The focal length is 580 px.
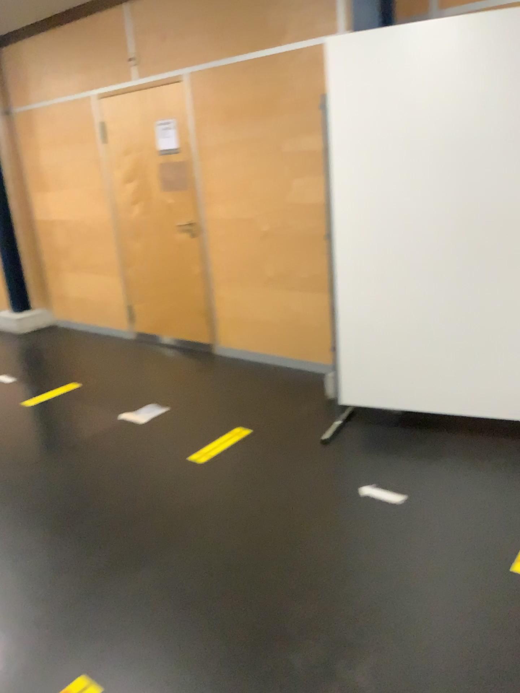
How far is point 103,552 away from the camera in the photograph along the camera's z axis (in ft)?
7.56

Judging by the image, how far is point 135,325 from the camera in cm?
489

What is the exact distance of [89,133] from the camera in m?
4.63

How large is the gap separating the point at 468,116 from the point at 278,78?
4.73 ft

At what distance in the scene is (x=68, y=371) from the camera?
175 inches

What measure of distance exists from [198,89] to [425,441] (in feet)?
9.26

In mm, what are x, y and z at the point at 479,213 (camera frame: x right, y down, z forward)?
(1000, -567, 2625)

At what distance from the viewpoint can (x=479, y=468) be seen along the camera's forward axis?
267cm

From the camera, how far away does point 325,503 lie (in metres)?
2.51

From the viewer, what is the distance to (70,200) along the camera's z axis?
4992 millimetres

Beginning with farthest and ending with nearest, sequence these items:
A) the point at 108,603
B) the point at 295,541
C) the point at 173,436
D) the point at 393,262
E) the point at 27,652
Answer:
the point at 173,436
the point at 393,262
the point at 295,541
the point at 108,603
the point at 27,652

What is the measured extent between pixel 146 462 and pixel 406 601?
1.52m

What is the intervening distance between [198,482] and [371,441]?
92cm

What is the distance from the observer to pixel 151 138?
13.9 ft

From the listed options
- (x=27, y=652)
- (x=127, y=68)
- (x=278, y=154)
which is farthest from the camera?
(x=127, y=68)

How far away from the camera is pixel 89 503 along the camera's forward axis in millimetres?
2662

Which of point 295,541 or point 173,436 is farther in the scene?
point 173,436

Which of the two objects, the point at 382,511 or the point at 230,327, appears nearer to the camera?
the point at 382,511

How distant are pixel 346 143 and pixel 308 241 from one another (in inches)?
47.0

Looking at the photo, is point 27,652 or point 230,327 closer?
point 27,652

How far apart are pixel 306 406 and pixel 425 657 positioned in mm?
1881

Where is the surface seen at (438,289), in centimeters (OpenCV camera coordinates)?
(86, -24, 278)

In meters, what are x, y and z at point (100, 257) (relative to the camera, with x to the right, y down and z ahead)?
(-1.35, -0.69, 4.92)
